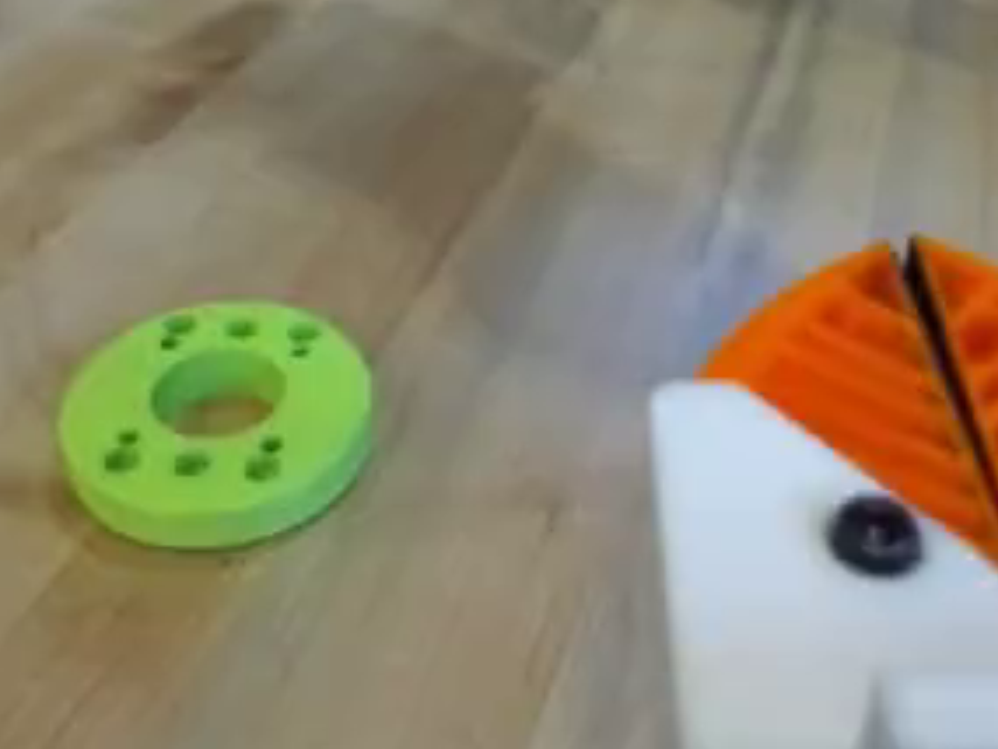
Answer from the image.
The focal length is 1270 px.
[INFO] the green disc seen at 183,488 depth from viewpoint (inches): 13.6
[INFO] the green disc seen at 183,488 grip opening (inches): 3.4
